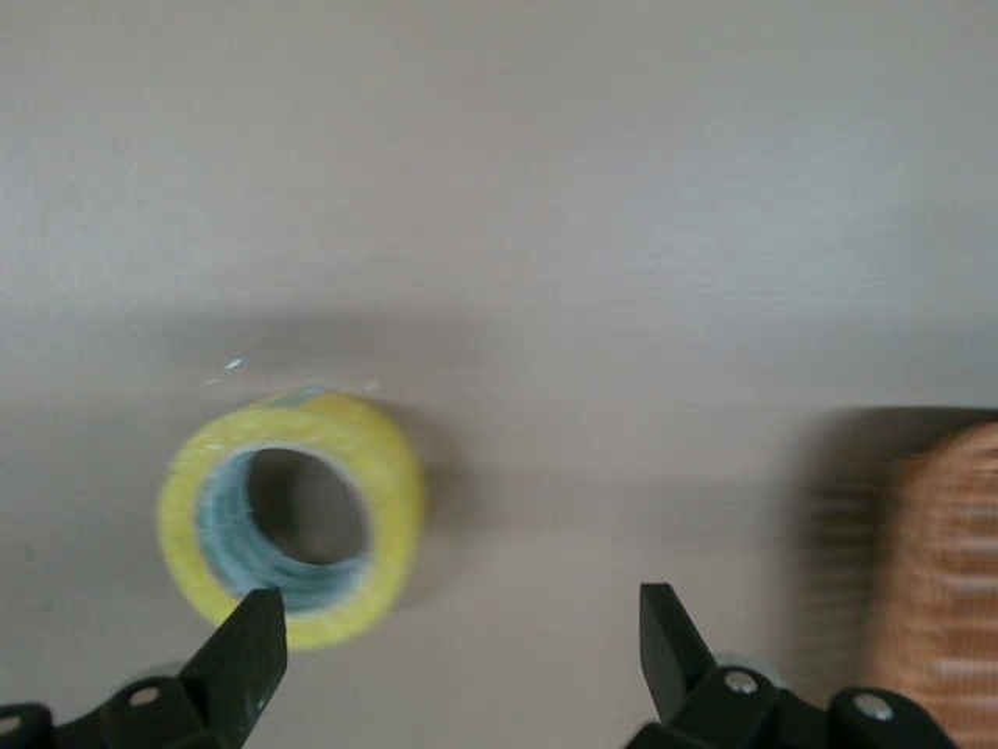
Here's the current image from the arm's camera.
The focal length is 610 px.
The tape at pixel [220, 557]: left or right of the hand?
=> Left
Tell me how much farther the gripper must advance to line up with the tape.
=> About 4.2 inches
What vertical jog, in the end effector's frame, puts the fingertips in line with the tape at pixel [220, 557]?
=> Down by 1.4 inches
